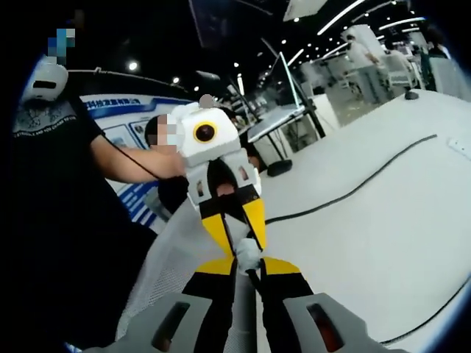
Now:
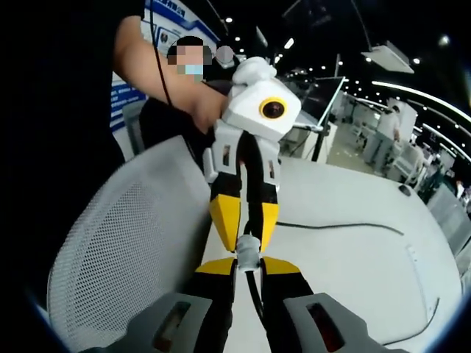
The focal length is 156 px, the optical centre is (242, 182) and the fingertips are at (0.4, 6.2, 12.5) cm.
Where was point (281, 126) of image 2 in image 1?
[226, 138]
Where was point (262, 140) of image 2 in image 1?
[226, 157]
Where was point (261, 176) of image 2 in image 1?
[236, 185]
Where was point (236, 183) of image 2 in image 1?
[215, 203]
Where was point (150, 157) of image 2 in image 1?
[175, 224]
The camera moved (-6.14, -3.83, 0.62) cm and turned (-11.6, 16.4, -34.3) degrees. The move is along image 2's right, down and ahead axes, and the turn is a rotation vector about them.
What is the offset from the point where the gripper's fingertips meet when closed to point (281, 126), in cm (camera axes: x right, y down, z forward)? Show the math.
In image 1: (226, 138)
Lens distortion: small
Without the rotation = (226, 138) rotated by (11.6, -16.4, 34.3) degrees = (220, 84)
Parallax in x = 220 - 281 = -61 px
Pixels from centre = 220 - 242 = -22 px
Depth = (focal length * move right - pixels from centre * move ahead) / parallax = (156 * (-6.14) - (-22) * 0.62) / (-61) = (-957.84 - (-13.64)) / (-61) = -944.2 / (-61) = 15.5 cm
Right of the camera: about 4.2 cm
Down from the camera: about -6.0 cm
From the fingertips = (right, down, depth) - fingertips = (4.2, -6.0, 15.5) - (0.4, 6.2, 12.5) = (3.8, -12.2, 3.0) cm
Would closing now pinch that exact spot? no
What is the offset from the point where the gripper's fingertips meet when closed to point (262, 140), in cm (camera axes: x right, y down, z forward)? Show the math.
In image 1: (226, 157)
Lens distortion: small
Without the rotation = (226, 157) rotated by (11.6, -16.4, 34.3) degrees = (208, 103)
Parallax in x = 208 - 262 = -54 px
Pixels from centre = 208 - 242 = -34 px
Depth = (focal length * move right - pixels from centre * move ahead) / parallax = (156 * (-6.14) - (-34) * 0.62) / (-54) = (-957.84 - (-21.08)) / (-54) = -936.76 / (-54) = 17.3 cm
Right of the camera = (x - centre x) * depth / focal length = (262 - 242) * 17.3 / 156 = 2.2 cm
Down from the camera = (y - centre y) * depth / focal length = (140 - 182) * 17.3 / 156 = -4.7 cm
From the fingertips = (right, down, depth) - fingertips = (2.2, -4.7, 17.3) - (0.4, 6.2, 12.5) = (1.8, -10.9, 4.8) cm
Would closing now pinch that exact spot? no
